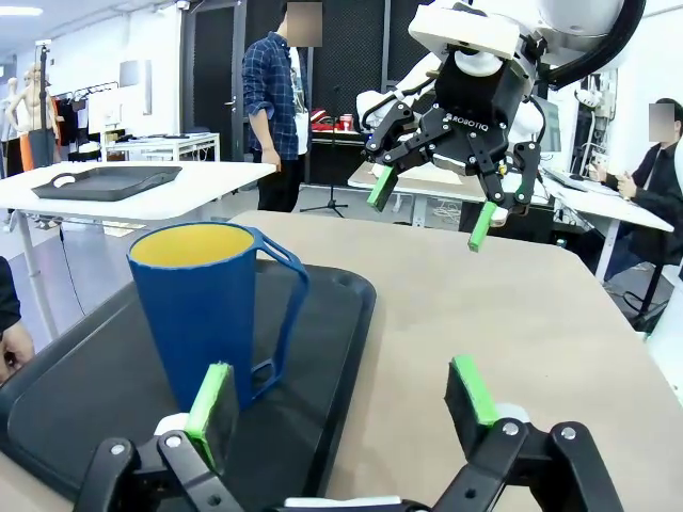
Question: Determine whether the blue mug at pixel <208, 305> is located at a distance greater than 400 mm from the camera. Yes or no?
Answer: no

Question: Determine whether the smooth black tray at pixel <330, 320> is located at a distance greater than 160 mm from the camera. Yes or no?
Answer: yes

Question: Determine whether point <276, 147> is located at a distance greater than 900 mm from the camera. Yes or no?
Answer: yes

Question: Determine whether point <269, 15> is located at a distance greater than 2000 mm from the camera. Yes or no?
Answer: yes

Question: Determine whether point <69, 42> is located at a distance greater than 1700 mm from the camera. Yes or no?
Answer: yes

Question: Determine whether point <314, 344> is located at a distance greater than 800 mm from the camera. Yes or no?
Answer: no

